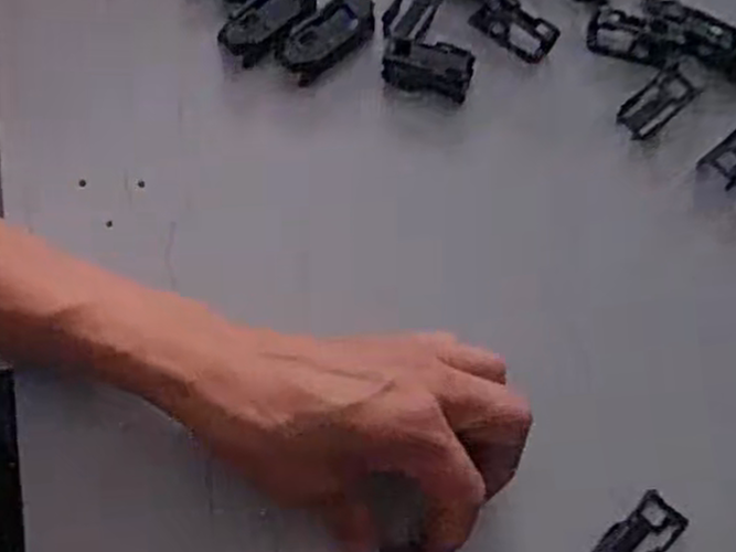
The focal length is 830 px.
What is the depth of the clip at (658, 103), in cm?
39.1
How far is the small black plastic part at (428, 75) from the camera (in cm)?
38.8
